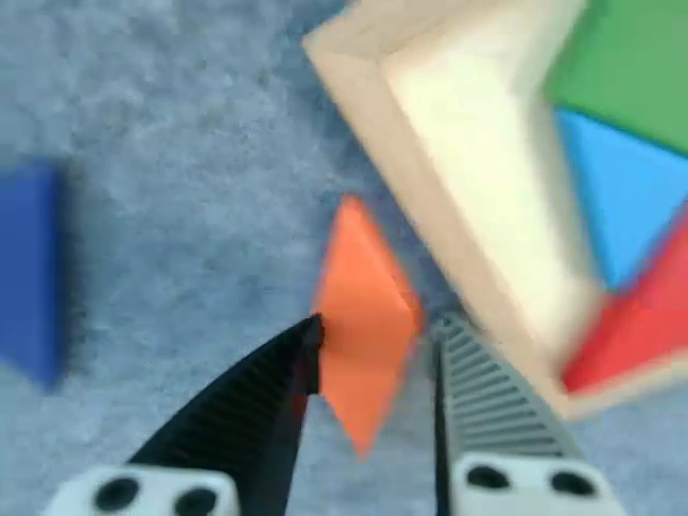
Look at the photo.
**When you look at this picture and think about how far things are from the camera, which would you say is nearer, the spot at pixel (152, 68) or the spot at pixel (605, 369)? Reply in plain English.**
It looks like the spot at pixel (152, 68) is nearer.

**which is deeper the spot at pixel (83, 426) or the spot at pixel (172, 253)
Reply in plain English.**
The more distant is the spot at pixel (83, 426).

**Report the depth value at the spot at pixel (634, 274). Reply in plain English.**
Roughly 11.1cm from the viewpoint.

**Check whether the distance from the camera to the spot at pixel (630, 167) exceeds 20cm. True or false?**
false

